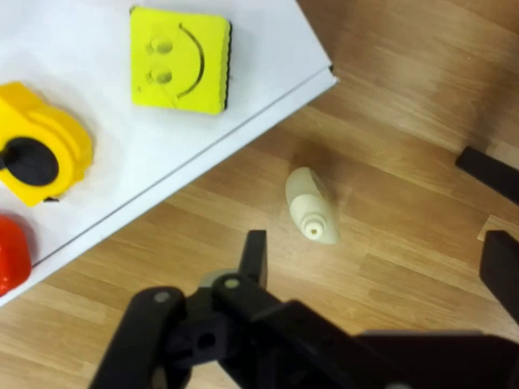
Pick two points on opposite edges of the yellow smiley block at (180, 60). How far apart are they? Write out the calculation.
Real span: about 5.1 cm
Edge pixels: (130, 55), (227, 66)
Span in pixels = sqrt((227 - 130)^2 + (66 - 55)^2) = 98 px
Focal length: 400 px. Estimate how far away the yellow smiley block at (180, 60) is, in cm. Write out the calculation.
Depth = focal length * real span / span in pixels = 400 * 5.1 / 98 = 20.8 cm
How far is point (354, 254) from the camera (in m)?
0.386
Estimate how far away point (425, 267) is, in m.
0.389
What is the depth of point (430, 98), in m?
0.339
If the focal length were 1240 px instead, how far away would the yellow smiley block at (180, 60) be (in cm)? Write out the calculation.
Depth = focal length * real span / span in pixels = 1240 * 5.1 / 98 = 64.5 cm
